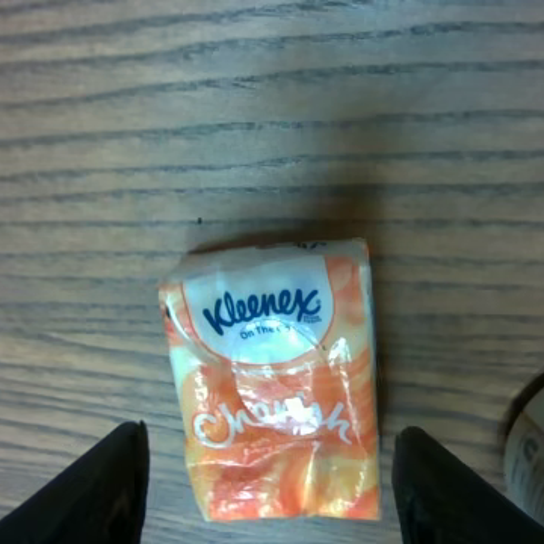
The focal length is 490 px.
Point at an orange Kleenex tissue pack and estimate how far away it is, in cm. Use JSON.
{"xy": [268, 307], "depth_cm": 11.5}
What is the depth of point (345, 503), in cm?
13.1
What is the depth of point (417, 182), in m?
0.13
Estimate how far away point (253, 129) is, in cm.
12.9
